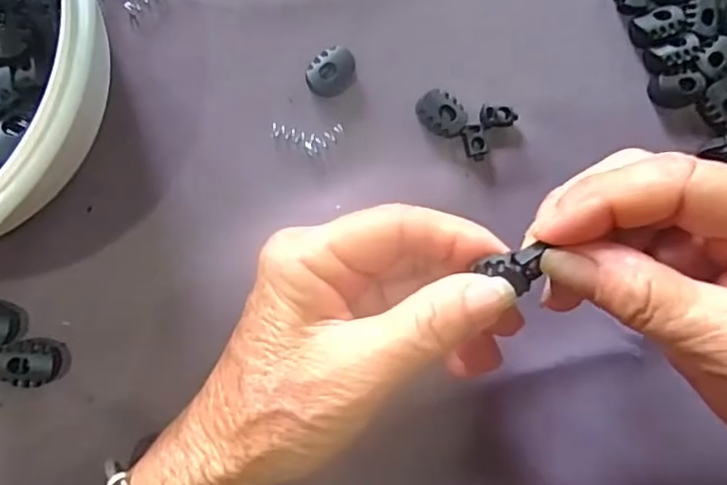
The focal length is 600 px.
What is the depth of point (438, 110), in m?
0.26
